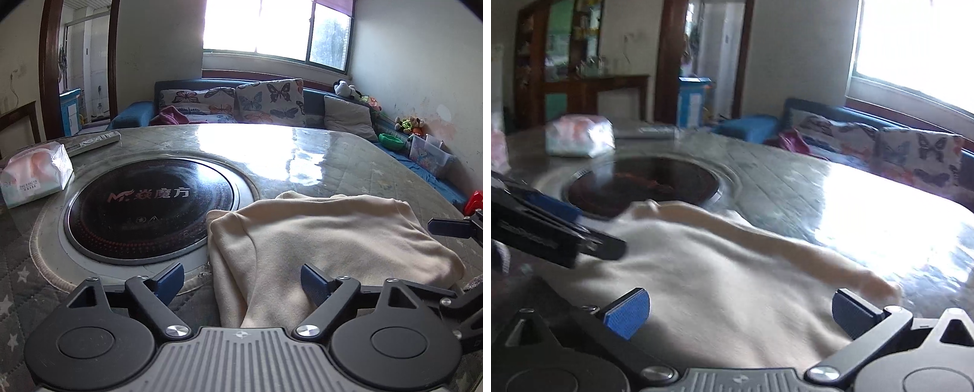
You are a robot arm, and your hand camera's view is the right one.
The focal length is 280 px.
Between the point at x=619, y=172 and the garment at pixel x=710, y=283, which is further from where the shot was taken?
Farther: the point at x=619, y=172
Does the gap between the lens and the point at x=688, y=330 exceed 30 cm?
no
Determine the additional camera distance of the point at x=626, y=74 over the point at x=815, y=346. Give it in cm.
Just about 230.9 cm.
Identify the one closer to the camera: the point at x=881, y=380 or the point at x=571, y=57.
The nearer one is the point at x=881, y=380.
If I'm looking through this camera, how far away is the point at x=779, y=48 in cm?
189.7 cm, roughly.
